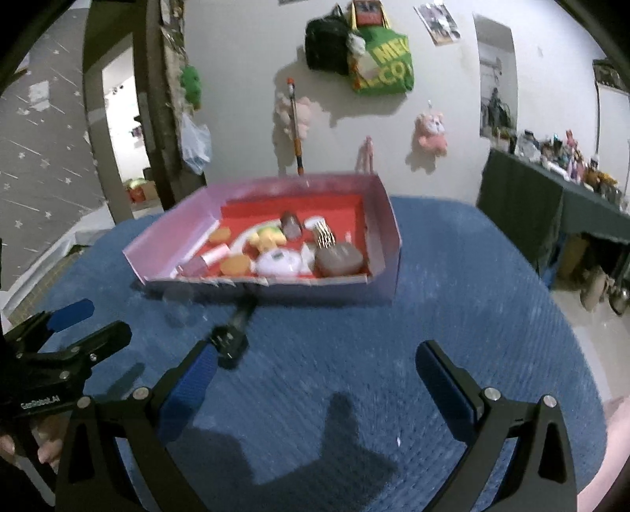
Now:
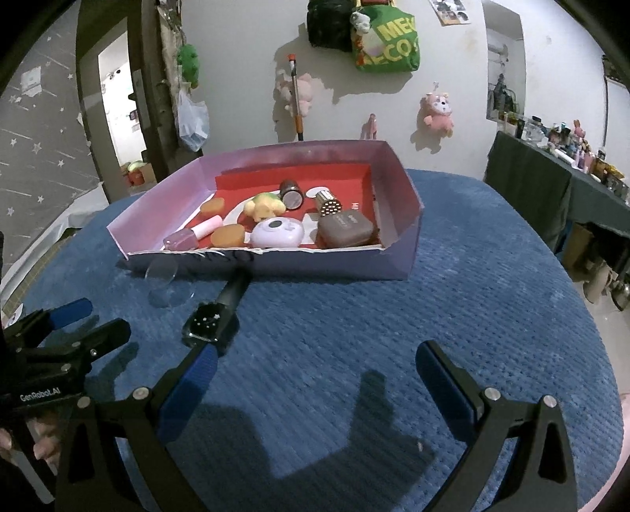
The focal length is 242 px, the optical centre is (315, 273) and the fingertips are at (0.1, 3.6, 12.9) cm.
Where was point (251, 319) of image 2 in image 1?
[258, 339]
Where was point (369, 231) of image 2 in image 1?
[359, 263]
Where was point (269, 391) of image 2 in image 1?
[274, 397]
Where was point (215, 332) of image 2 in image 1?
[228, 349]
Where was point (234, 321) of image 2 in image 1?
[244, 340]
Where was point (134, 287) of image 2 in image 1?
[151, 308]
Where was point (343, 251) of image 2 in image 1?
[336, 283]
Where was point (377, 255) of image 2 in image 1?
[364, 285]
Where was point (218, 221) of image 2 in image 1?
[225, 250]
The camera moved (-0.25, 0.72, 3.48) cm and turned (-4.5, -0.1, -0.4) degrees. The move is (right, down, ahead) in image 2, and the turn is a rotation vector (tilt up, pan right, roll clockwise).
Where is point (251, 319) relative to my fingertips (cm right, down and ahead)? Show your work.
Same point in image 1: (258, 339)
Lens distortion: small
Without the rotation = (258, 339) rotated by (4.5, 0.1, 0.4) degrees = (259, 319)
Parallax in x = 259 - 251 = 8 px, too small to triangulate
Estimated depth ≈ 17.7 cm
Right of the camera ≈ -4.9 cm
Down from the camera ≈ 3.5 cm
Offset = (right, down, depth) - fingertips = (-4.9, 3.5, 17.7) - (0.1, 3.6, 12.9) = (-5.0, -0.1, 4.8) cm
Is that point where the fingertips would close? no
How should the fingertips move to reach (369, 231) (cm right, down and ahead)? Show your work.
Same point in image 1: (359, 263)
Lens distortion: small
Without the rotation = (359, 263) rotated by (4.5, 0.1, 0.4) degrees = (360, 244)
Parallax in y = 244 - 231 = 13 px
Pixels from centre = 244 - 273 = -29 px
Depth = (focal length * move down - pixels from centre * move ahead) / parallax = (242 * 0.72 - (-29) * 3.48) / 13 = (174.24 - (-100.92)) / 13 = 275.16 / 13 = 21.2 cm
Right of the camera = (x - centre x) * depth / focal length = (369 - 315) * 21.2 / 242 = 4.7 cm
Down from the camera = (y - centre y) * depth / focal length = (231 - 273) * 21.2 / 242 = -3.7 cm
Offset = (right, down, depth) - fingertips = (4.7, -3.7, 21.2) - (0.1, 3.6, 12.9) = (4.6, -7.3, 8.3) cm
Is that point where the fingertips would close? no
